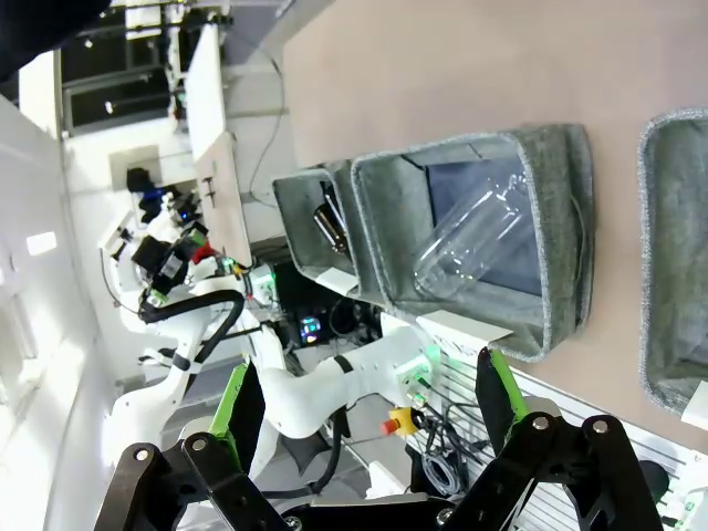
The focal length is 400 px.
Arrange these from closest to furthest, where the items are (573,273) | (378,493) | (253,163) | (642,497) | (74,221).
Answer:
(642,497), (573,273), (378,493), (253,163), (74,221)

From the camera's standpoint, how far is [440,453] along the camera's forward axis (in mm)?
917

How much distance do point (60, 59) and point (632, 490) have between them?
6.703 meters

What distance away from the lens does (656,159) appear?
0.214 m

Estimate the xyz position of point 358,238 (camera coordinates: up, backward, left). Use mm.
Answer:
(56, -633, -7)

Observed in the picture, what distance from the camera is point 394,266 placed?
58.5cm

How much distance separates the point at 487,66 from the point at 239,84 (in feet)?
5.768

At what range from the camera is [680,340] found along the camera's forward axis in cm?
27.3

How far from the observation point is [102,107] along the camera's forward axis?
4629 millimetres

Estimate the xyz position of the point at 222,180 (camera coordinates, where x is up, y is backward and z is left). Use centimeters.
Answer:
(46.6, -190.5, 65.7)

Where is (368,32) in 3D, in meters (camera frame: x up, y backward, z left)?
(0.402, -0.588, -0.024)

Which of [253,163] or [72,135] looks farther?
[72,135]

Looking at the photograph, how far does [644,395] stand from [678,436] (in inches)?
2.48

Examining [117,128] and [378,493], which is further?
[117,128]

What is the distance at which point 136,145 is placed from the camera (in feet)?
16.440

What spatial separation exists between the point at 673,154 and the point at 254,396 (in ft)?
1.035

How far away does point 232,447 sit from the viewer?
11.4 cm

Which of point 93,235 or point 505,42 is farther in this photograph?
point 93,235

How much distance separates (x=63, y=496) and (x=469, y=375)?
12.362 feet

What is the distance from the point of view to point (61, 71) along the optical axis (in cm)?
413.9

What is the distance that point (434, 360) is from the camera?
893 mm

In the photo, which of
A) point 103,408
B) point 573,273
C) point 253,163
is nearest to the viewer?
point 573,273

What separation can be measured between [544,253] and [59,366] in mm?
4694
